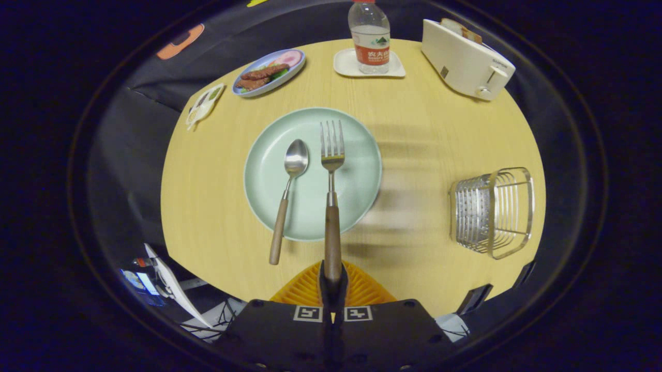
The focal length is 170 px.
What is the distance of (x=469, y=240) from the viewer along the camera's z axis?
5.71 inches

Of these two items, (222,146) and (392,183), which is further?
(222,146)

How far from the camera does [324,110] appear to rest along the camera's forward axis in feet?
0.720

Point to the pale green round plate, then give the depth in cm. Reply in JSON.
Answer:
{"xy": [269, 181], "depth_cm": 25.0}

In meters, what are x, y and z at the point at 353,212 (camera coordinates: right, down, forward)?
(0.023, 0.034, 0.211)

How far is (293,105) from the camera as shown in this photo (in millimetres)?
270

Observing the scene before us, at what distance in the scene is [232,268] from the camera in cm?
25.8

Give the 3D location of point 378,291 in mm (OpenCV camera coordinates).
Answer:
(28, 76, 85)

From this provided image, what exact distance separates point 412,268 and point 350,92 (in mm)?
344

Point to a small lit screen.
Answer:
(140, 281)

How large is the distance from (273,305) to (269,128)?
0.864 ft

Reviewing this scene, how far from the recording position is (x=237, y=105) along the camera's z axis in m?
0.312

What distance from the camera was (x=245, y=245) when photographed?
0.838 ft

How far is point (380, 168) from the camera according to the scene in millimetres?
198

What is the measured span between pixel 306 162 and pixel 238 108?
0.275m

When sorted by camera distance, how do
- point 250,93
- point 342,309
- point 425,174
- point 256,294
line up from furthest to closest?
point 250,93 → point 256,294 → point 425,174 → point 342,309

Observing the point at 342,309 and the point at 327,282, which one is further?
the point at 327,282

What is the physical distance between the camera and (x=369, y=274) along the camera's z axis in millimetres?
205

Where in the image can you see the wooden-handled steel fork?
[332,196]

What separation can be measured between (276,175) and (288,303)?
0.706ft
